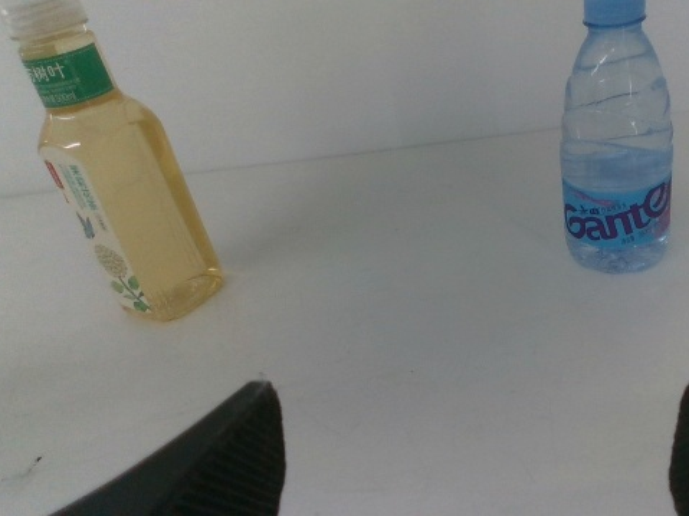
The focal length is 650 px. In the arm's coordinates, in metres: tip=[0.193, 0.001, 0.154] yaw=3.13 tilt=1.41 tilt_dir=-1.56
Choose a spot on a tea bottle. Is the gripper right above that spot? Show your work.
Tea bottle: pixel (120, 201)
Where the gripper would land: below the image
Offset right in the image ≈ -0.206 m
Offset up in the image ≈ 0.264 m
Image right, in the arm's axes = (cos(yaw), sin(yaw)) = (cos(3.13), sin(3.13)) = (-1.000, 0.012)
Image up, in the arm's axes = (-sin(yaw), cos(yaw)) = (-0.012, -1.000)
Move = offset right × image right + offset up × image up = -0.206 × (-1.000, 0.012) + 0.264 × (-0.012, -1.000) = (0.203, -0.266) m
New position = tip + move = (0.193, 0.001) + (0.203, -0.266) = (0.396, -0.265) m
Length of the move = √(0.203² + (-0.266)²) = 0.335 m
Lined up (within 0.02 m)? 0.335 ≥ 0.02, so no
